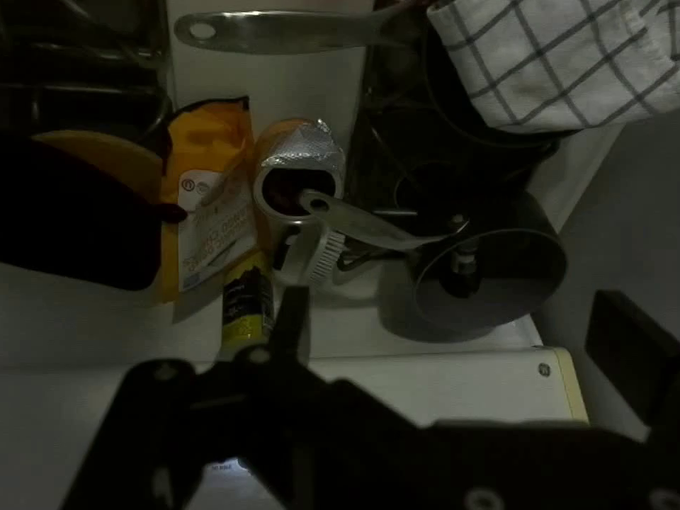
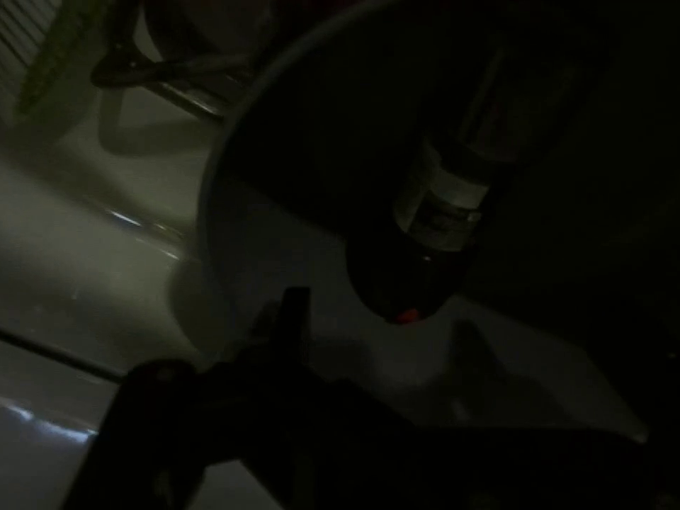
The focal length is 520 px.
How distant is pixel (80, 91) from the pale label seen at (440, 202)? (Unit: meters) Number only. 0.185
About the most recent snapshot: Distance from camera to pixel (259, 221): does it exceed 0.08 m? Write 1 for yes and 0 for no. 1
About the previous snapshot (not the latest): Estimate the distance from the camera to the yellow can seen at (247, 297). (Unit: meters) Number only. 0.569
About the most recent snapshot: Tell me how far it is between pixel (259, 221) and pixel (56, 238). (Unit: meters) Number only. 0.149
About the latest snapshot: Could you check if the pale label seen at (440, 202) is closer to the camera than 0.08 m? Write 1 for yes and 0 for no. 0
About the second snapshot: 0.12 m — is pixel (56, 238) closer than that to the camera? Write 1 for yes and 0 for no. 0
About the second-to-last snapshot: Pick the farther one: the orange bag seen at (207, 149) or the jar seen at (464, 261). jar
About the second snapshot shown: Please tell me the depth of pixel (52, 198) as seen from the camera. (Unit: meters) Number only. 0.277
